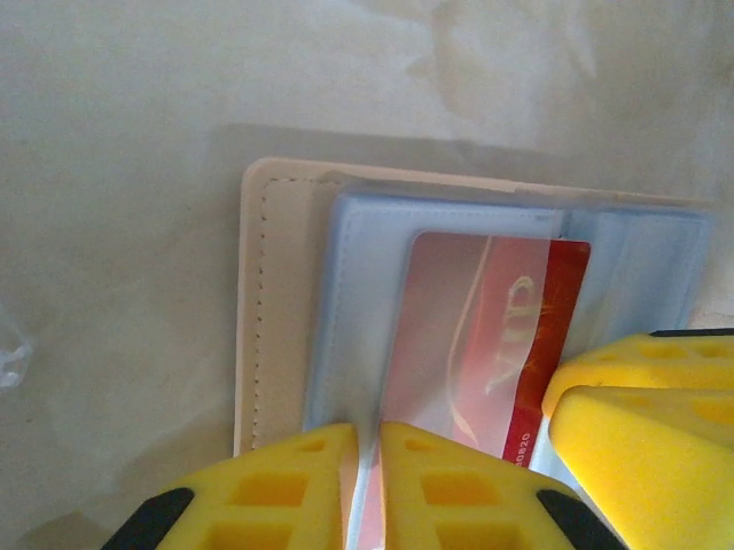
[request] farther from camera: the surface at (645, 84) than the surface at (699, 481)?
[reply] Yes
[request] How far away does the surface at (241, 138) sit from the point where this was shot in cm? Just the number.
[reply] 7.7
[request] How far back from the lens is the surface at (496, 199) in cm? Just the number.
[reply] 10.9
[request] Less than 5 cm between the lens and the surface at (193, 63)?
[reply] No
[request] The surface at (647, 126) is how far from the camera in cm? Just the number.
[reply] 14.1
[request] Camera distance of the surface at (84, 343) in cm? Just the number.
[reply] 7.1
[request] How far is the surface at (496, 199) to the surface at (193, 63) in cm? Just the number.
[reply] 7.2
[request] How far is the surface at (699, 481) away from the surface at (241, 138) in cm? Just the number.
[reply] 9.8
